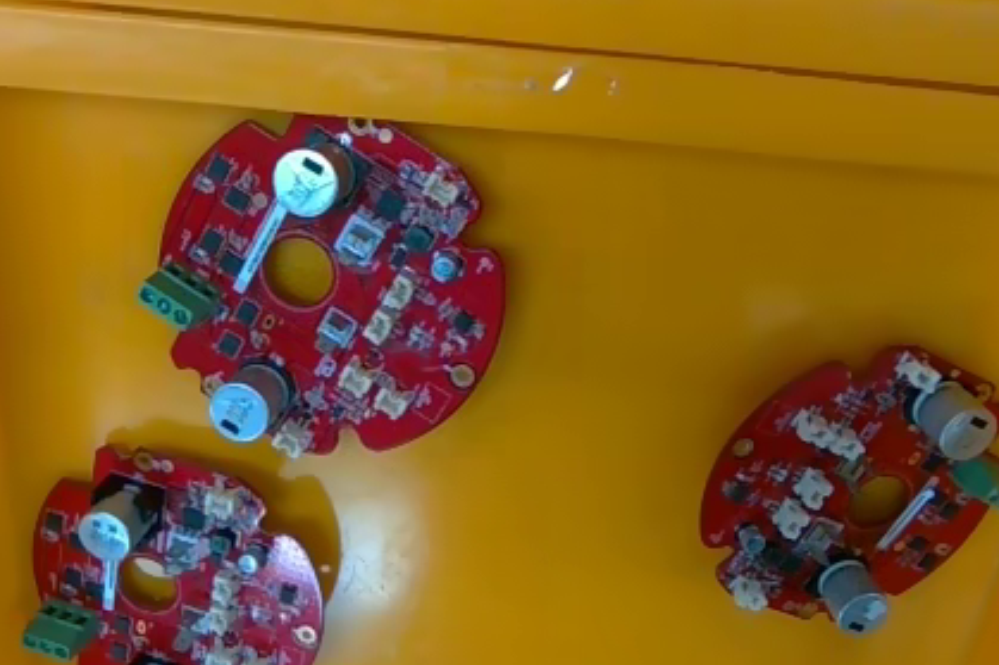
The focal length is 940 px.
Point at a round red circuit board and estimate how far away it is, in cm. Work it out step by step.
Position in the image: (764, 499)
Endpoints: (726, 585), (983, 379)
Span in pixels = √((983 - 726)² + (585 - 379)²) = 329 px
Actual span ≈ 9.3 cm
Distance = focal length · actual span / span in pixels = 940 · 9.3 / 329 = 26.6 cm
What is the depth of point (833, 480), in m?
0.260
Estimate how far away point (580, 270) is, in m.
0.249
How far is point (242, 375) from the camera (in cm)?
24.3
